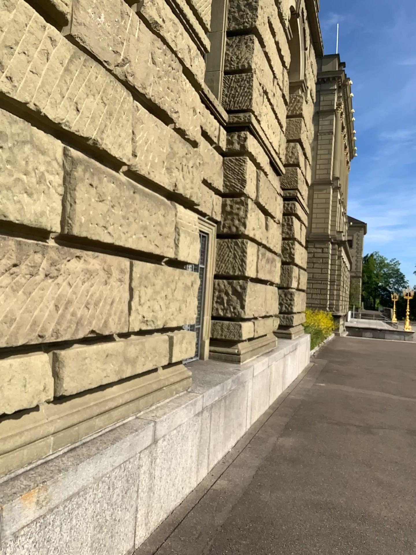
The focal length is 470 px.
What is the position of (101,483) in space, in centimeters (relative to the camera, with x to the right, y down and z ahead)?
(-54, 108, 237)

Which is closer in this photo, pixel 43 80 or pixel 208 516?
pixel 43 80

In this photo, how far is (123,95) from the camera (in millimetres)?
2750

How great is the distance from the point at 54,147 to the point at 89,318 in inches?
33.8

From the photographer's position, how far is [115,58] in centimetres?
269

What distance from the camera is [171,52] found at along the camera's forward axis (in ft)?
11.3

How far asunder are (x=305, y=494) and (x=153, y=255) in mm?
2265

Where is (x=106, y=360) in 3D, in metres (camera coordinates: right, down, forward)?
(-0.57, 0.49, 2.61)

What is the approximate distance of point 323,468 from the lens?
13.9 feet

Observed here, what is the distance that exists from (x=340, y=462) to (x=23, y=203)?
3.80 metres

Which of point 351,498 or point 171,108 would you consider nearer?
point 171,108

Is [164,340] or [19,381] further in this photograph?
[164,340]

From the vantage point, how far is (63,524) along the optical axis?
2047 millimetres

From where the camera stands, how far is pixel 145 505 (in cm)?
288

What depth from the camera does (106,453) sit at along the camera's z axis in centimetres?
241

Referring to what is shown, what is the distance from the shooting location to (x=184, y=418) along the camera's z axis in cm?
343

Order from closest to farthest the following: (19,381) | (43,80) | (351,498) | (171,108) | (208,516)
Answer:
(19,381) → (43,80) → (208,516) → (171,108) → (351,498)

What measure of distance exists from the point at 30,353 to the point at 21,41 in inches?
51.7

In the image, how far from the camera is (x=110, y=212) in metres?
2.62

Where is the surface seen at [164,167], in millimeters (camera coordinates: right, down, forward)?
(-306, -751, 3352)

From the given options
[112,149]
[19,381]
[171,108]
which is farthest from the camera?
[171,108]

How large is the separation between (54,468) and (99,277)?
96 cm

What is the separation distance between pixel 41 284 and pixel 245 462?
2977mm
